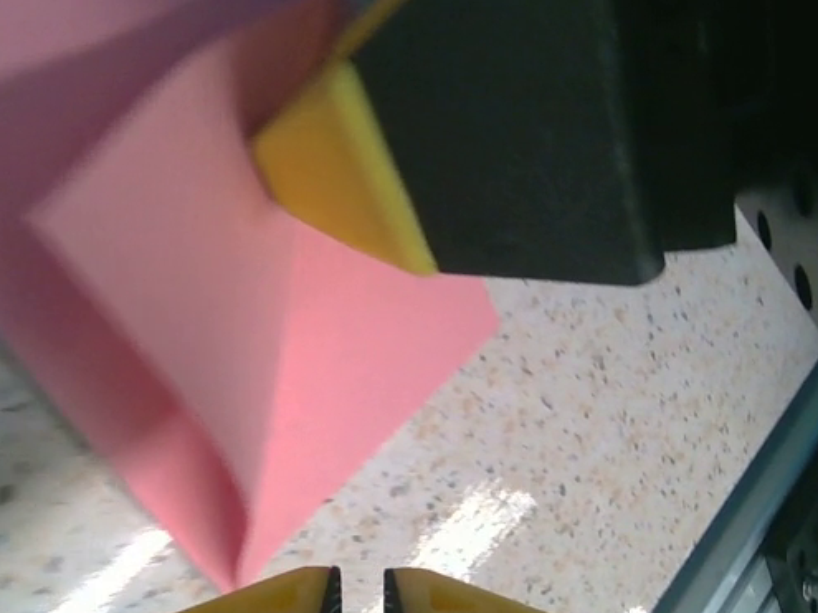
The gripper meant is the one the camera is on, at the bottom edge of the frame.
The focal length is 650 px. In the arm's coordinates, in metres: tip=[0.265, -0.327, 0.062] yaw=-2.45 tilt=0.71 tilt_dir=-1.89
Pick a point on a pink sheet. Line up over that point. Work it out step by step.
Pink sheet: at (47, 123)
Where the gripper would land: (221, 503)
Error right in the picture ≈ -0.030 m
Error up in the picture ≈ 0.073 m
Picture right, in the arm's axes = (cos(yaw), sin(yaw)) = (cos(-2.45), sin(-2.45)) = (-0.770, -0.638)
Picture up, in the arm's axes = (-sin(yaw), cos(yaw)) = (0.638, -0.770)
Move = error right × picture right + error up × picture up = -0.030 × (-0.770, -0.638) + 0.073 × (0.638, -0.770) = (0.070, -0.037) m
Target = tip + move = (0.265, -0.327) + (0.070, -0.037) = (0.335, -0.364) m
Distance to move = √(0.070² + (-0.037)²) = 0.079 m
Lined up before the move (within 0.02 m)? 0.079 ≥ 0.02, so no
